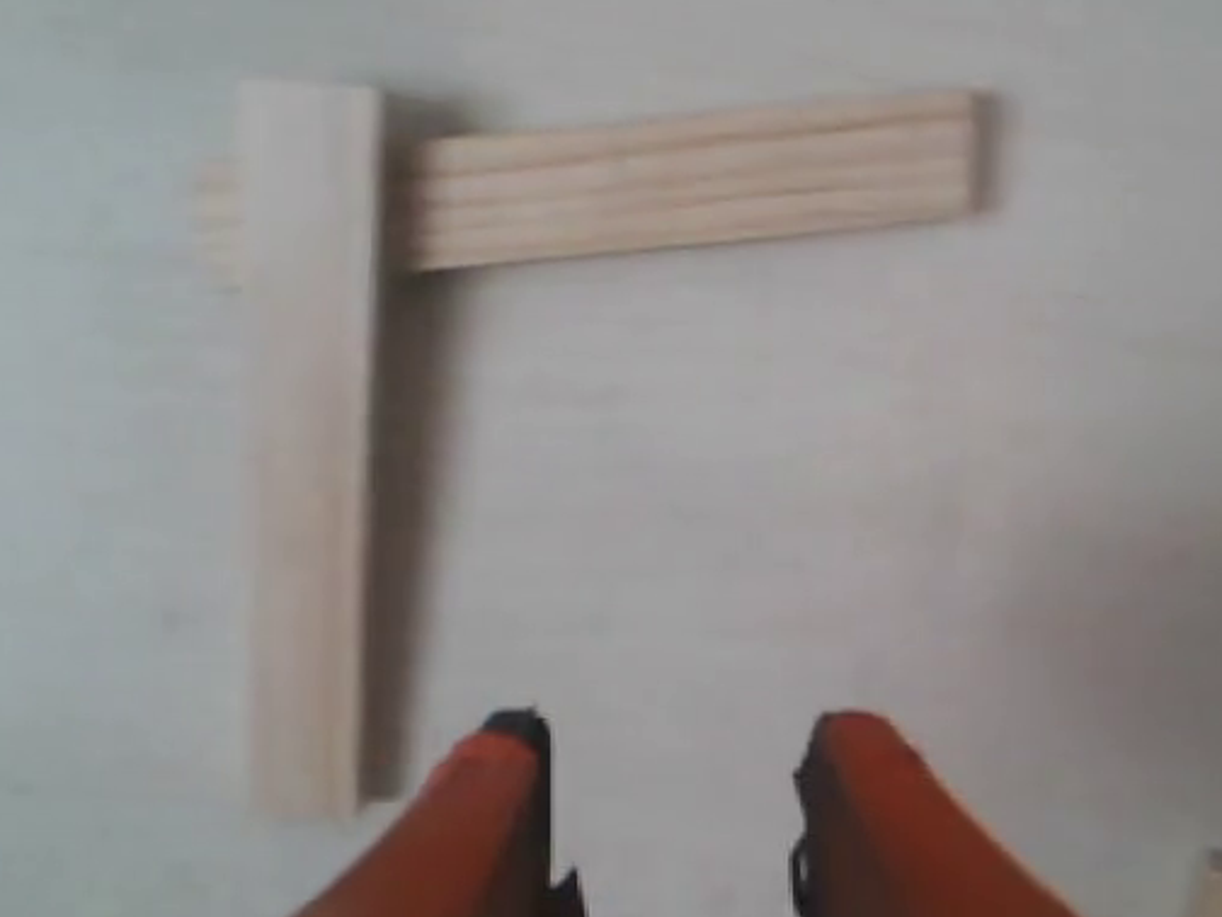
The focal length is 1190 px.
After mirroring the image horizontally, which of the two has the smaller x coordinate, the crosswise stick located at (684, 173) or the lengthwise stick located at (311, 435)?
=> The crosswise stick.
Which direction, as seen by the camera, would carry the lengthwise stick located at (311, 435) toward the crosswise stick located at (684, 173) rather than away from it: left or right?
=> Right.
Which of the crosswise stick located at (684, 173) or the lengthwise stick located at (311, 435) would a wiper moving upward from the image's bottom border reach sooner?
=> The lengthwise stick.
